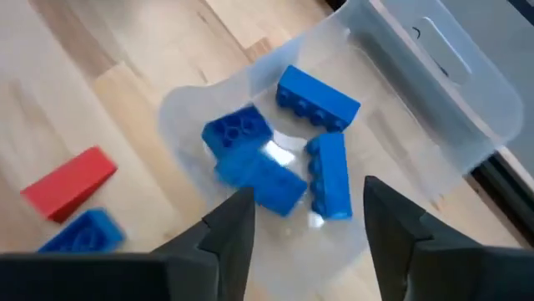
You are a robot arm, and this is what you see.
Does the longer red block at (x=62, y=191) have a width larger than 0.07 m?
Nope

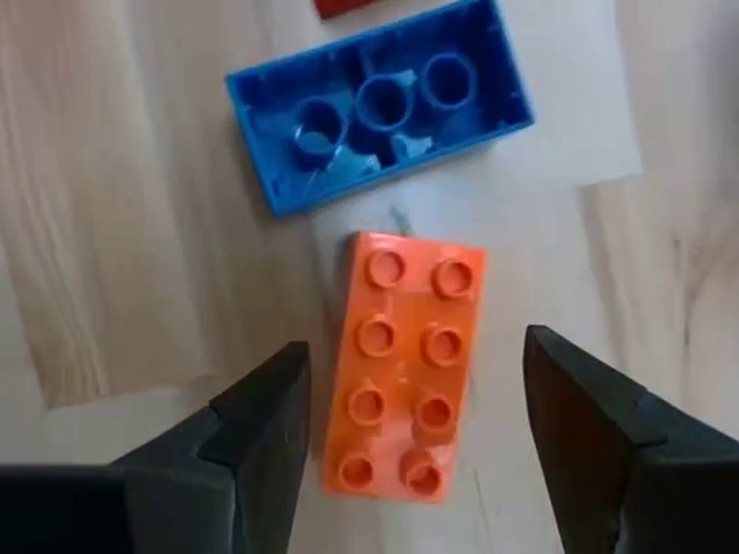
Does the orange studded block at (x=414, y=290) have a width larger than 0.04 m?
Nope

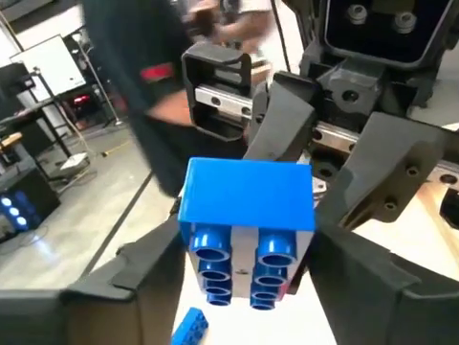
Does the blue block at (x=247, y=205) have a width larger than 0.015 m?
Yep

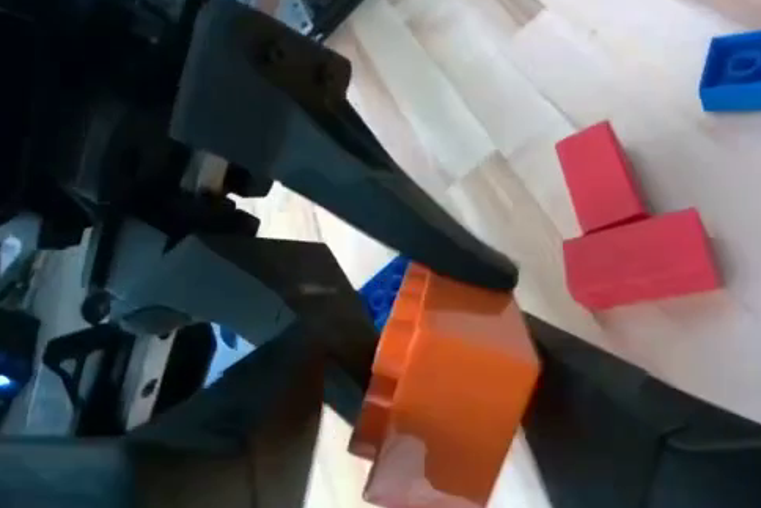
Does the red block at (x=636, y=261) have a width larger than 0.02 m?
Yep

